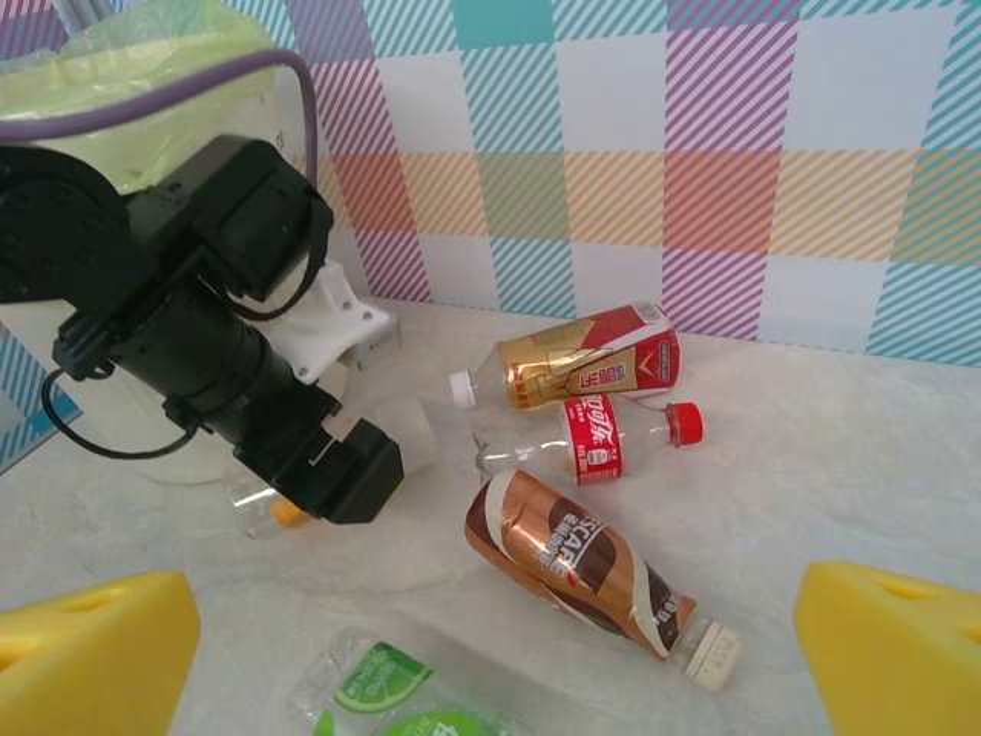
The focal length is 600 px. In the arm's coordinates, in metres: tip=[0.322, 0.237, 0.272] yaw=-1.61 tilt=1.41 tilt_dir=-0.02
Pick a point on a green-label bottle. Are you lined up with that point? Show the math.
Green-label bottle: pixel (400, 692)
Going straight down, the gripper lands: below the image
Offset right in the image ≈ -0.074 m
Offset up in the image ≈ 0.088 m
Image right, in the arm's axes = (cos(yaw), sin(yaw)) = (cos(-1.61), sin(-1.61)) = (-0.039, -0.999)
Image up, in the arm's axes = (-sin(yaw), cos(yaw)) = (0.999, -0.039)
Move = offset right × image right + offset up × image up = -0.074 × (-0.039, -0.999) + 0.088 × (0.999, -0.039) = (0.091, 0.070) m
New position = tip + move = (0.322, 0.237) + (0.091, 0.070) = (0.413, 0.307) m
Length of the move = √(0.091² + 0.070²) = 0.115 m
Lined up (within 0.02 m)? 0.115 ≥ 0.02, so no
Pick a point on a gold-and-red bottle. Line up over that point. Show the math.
Gold-and-red bottle: pixel (590, 358)
Going straight down, the gripper lands: below the image
Offset right in the image ≈ 0.052 m
Offset up in the image ≈ 0.328 m
Image right, in the arm's axes = (cos(yaw), sin(yaw)) = (cos(-1.61), sin(-1.61)) = (-0.039, -0.999)
Image up, in the arm's axes = (-sin(yaw), cos(yaw)) = (0.999, -0.039)
Move = offset right × image right + offset up × image up = 0.052 × (-0.039, -0.999) + 0.328 × (0.999, -0.039) = (0.326, -0.065) m
New position = tip + move = (0.322, 0.237) + (0.326, -0.065) = (0.648, 0.172) m
Length of the move = √(0.326² + (-0.065)²) = 0.332 m
Lined up to begin with (within 0.02 m)? 0.332 ≥ 0.02, so no
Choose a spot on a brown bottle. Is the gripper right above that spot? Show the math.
Brown bottle: pixel (575, 560)
Going straight down, the gripper lands: below the image
Offset right in the image ≈ 0.018 m
Offset up in the image ≈ 0.154 m
Image right, in the arm's axes = (cos(yaw), sin(yaw)) = (cos(-1.61), sin(-1.61)) = (-0.039, -0.999)
Image up, in the arm's axes = (-sin(yaw), cos(yaw)) = (0.999, -0.039)
Move = offset right × image right + offset up × image up = 0.018 × (-0.039, -0.999) + 0.154 × (0.999, -0.039) = (0.153, -0.024) m
New position = tip + move = (0.322, 0.237) + (0.153, -0.024) = (0.475, 0.213) m
Length of the move = √(0.153² + (-0.024)²) = 0.155 m
Lined up (within 0.02 m)? 0.155 ≥ 0.02, so no
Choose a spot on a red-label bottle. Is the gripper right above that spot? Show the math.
Red-label bottle: pixel (590, 439)
Going straight down, the gripper lands: below the image
Offset right in the image ≈ 0.039 m
Offset up in the image ≈ 0.246 m
Image right, in the arm's axes = (cos(yaw), sin(yaw)) = (cos(-1.61), sin(-1.61)) = (-0.039, -0.999)
Image up, in the arm's axes = (-sin(yaw), cos(yaw)) = (0.999, -0.039)
Move = offset right × image right + offset up × image up = 0.039 × (-0.039, -0.999) + 0.246 × (0.999, -0.039) = (0.244, -0.049) m
New position = tip + move = (0.322, 0.237) + (0.244, -0.049) = (0.566, 0.188) m
Length of the move = √(0.244² + (-0.049)²) = 0.249 m
Lined up (within 0.02 m)? 0.249 ≥ 0.02, so no
